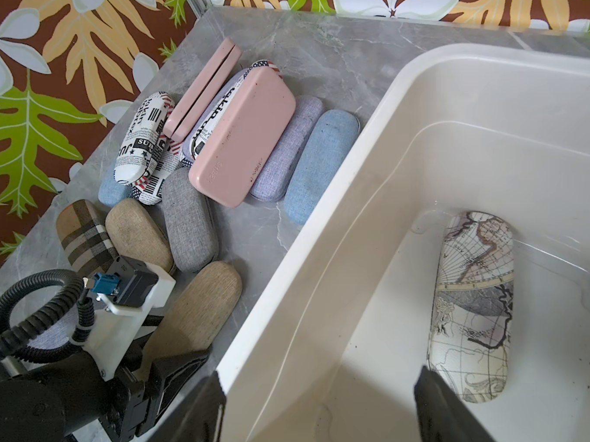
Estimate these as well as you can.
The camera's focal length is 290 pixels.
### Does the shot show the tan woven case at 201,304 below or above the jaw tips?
above

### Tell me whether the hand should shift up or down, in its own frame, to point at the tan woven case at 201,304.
down

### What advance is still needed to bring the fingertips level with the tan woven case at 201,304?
20.2 centimeters

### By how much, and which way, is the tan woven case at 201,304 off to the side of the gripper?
left by 12.8 centimeters

